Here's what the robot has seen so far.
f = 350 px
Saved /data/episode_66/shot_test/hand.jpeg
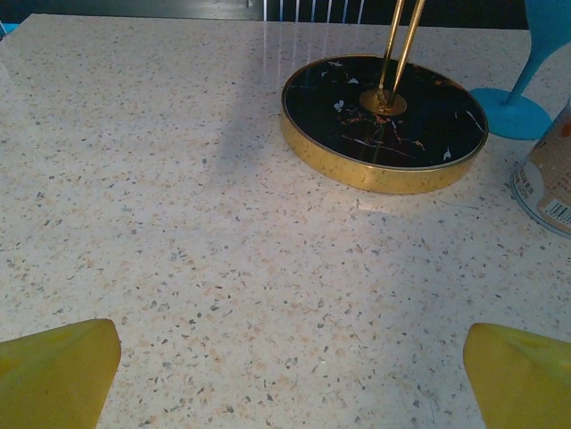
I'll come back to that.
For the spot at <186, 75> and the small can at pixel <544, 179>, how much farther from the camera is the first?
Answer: roughly 4.3 in
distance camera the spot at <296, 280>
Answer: roughly 7.3 in
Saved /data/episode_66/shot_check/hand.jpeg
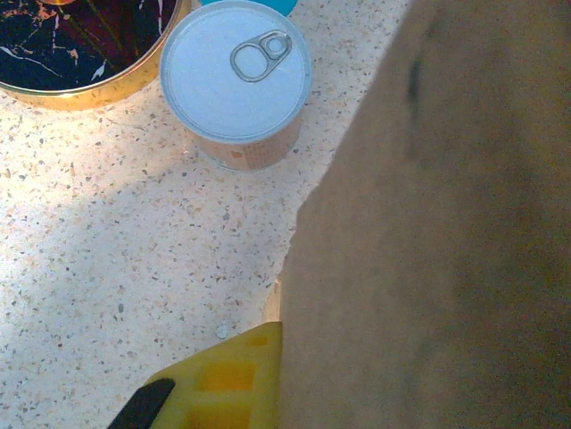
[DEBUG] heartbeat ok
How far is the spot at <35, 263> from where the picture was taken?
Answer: roughly 8.4 in
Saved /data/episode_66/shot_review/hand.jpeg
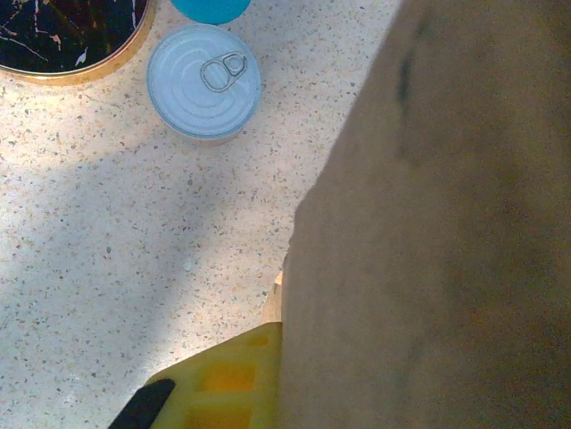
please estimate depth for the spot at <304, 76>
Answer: roughly 12.1 in
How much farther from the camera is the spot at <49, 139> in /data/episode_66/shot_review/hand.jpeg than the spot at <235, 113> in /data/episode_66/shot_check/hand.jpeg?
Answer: 3.8 in
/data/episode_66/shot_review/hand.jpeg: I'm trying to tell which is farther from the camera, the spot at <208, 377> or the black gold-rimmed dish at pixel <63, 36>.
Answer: the black gold-rimmed dish at pixel <63, 36>
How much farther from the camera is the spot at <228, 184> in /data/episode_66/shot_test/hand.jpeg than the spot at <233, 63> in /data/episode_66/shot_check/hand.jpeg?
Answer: 2.3 in
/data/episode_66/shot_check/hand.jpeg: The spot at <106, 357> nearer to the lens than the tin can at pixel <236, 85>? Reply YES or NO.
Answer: NO
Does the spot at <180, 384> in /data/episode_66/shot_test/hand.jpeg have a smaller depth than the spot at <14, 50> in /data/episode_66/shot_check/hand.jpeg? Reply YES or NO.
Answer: YES
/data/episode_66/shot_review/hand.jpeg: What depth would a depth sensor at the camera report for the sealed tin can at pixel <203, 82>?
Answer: roughly 9.1 in
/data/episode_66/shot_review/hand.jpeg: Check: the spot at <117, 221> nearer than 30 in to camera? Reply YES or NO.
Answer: YES
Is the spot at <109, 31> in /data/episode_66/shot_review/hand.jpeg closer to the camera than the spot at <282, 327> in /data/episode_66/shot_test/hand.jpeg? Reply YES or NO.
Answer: NO
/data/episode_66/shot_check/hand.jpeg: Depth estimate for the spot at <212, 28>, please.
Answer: roughly 6.8 in
